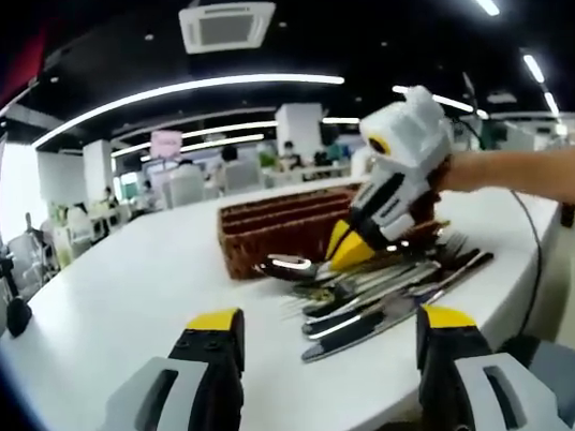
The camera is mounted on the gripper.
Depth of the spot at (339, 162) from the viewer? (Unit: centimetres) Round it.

361 centimetres.

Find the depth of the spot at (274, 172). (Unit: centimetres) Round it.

336 centimetres.

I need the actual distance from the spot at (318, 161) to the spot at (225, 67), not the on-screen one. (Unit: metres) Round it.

2.18 metres.

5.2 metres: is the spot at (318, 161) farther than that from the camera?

No.

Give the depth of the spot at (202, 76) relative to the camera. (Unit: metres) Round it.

2.94 metres.

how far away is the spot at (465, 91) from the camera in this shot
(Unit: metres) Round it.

3.00 metres.

